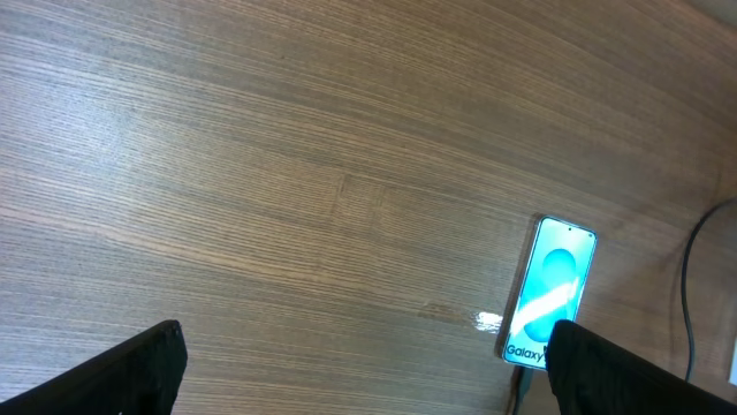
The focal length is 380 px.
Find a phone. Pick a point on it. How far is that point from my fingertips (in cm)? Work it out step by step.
Where the fingertips would meet: pixel (365, 341), depth ≈ 9.5 cm
Phone: pixel (564, 242), depth ≈ 36.7 cm
Ahead = object depth - fingertip depth = 36.7 - 9.5 = 27.2 cm
Right of the fingertips ≈ 19.4 cm
Down from the fingertips ≈ 0.0 cm
Distance = sqrt(ahead^2 + right^2 + down^2) = sqrt(27.2^2 + 19.4^2 + 0.0^2) = 33.4 cm
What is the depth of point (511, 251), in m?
0.359
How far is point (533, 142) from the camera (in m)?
0.361
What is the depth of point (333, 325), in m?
0.318
